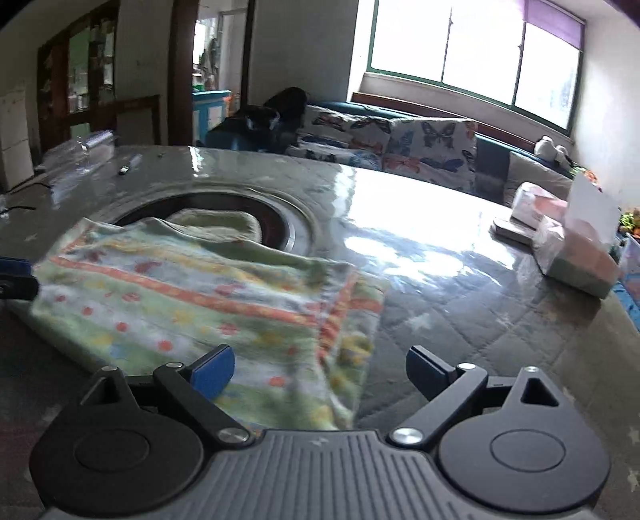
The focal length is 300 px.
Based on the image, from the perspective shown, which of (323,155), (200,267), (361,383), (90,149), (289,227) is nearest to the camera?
(361,383)

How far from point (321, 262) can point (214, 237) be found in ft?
0.36

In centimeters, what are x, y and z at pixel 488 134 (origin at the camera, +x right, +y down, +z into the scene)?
(134.0, -113.2, 187.7)

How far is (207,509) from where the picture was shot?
34mm

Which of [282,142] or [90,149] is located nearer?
[90,149]

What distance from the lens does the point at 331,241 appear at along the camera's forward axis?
304 mm

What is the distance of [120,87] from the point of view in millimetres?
2089

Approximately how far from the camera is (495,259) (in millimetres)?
319

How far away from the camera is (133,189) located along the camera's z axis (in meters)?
0.40

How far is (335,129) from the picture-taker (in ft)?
5.68

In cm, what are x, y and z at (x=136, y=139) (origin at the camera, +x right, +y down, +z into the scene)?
(-184.3, -139.5, 236.0)

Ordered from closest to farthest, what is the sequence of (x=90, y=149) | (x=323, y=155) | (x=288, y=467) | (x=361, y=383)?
(x=288, y=467), (x=361, y=383), (x=90, y=149), (x=323, y=155)

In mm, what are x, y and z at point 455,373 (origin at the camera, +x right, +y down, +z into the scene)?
(49, 35, 96)

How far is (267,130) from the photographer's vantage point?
143.3 centimetres

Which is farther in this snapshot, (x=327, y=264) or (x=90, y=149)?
(x=90, y=149)

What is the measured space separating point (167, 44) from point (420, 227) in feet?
9.58

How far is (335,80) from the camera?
5.841 ft

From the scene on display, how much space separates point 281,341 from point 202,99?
3.56 meters

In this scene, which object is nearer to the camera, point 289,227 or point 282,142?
point 289,227

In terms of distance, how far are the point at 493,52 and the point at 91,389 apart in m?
3.17

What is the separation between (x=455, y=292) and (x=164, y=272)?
25.3cm

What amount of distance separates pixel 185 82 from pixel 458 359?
3.02 metres

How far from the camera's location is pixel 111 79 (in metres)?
2.12
